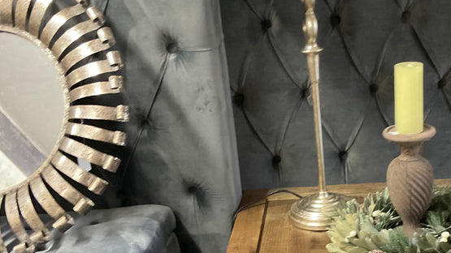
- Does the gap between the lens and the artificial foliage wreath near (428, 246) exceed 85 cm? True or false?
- true
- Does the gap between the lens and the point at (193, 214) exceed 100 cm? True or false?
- true
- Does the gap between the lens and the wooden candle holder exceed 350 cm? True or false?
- false
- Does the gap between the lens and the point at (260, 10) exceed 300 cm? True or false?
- false
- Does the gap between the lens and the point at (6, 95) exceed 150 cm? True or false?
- true
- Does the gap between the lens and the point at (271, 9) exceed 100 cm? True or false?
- true
